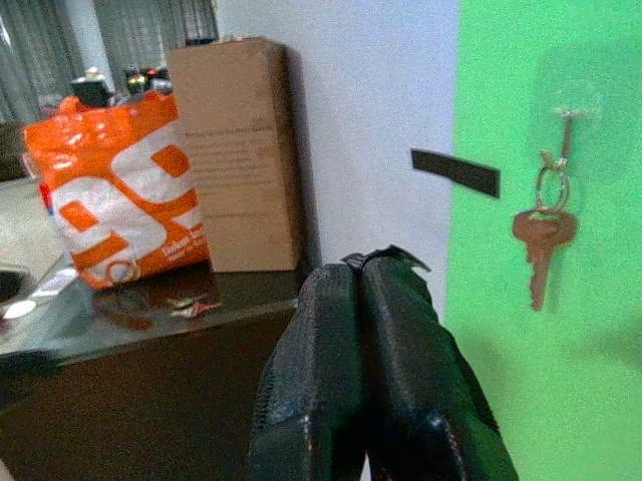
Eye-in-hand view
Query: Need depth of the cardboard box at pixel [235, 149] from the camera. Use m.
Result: Roughly 0.686 metres.
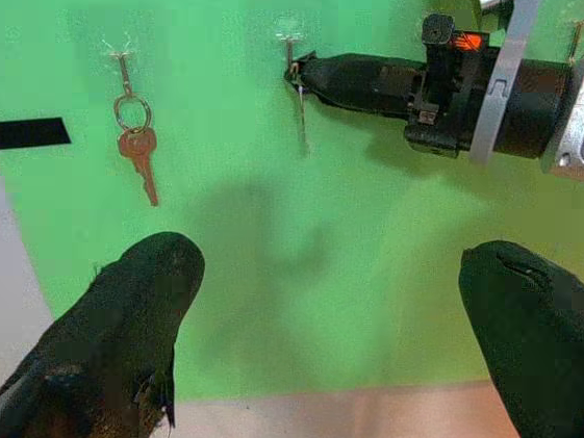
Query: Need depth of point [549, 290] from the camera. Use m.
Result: Roughly 0.074 metres.
